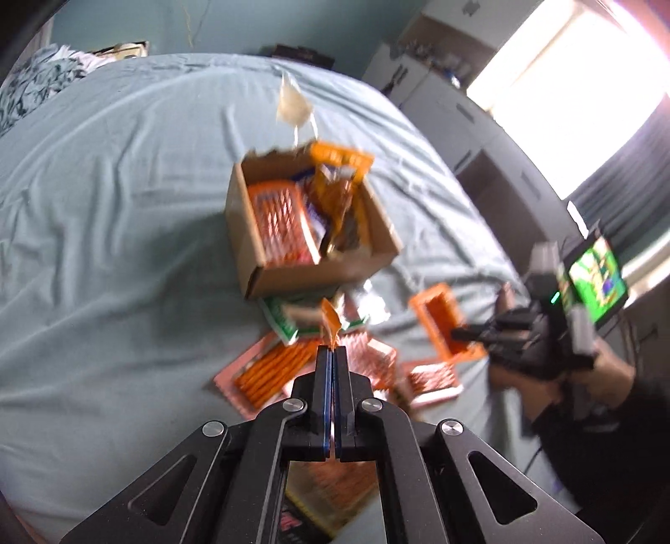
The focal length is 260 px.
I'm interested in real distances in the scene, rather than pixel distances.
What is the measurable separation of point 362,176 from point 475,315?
33.4 centimetres

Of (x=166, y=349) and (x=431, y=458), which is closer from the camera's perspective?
(x=431, y=458)

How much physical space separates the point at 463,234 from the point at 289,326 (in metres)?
0.49

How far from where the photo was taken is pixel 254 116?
0.44m

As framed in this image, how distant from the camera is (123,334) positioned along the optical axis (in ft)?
0.62

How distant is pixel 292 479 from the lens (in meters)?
0.19

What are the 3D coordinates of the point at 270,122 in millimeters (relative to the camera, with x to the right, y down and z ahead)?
(-128, -340, 450)

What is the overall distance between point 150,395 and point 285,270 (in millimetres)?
179

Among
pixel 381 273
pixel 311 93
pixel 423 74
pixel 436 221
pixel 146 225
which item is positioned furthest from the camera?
pixel 423 74

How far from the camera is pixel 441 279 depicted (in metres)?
0.43

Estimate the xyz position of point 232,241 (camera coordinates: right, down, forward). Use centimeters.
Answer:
(-11.5, -5.1, 28.2)

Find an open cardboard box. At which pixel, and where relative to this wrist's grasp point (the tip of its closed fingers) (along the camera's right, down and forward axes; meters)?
(292, 275), offset (-0.038, -0.044, 0.122)

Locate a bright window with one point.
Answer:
(565, 84)

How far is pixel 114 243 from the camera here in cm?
21.9

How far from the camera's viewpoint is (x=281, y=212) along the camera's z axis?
27.3cm

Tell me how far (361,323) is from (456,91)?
5.046ft

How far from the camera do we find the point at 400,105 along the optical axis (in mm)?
1400

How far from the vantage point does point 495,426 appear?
0.34 meters

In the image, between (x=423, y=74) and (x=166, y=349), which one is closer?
(x=166, y=349)
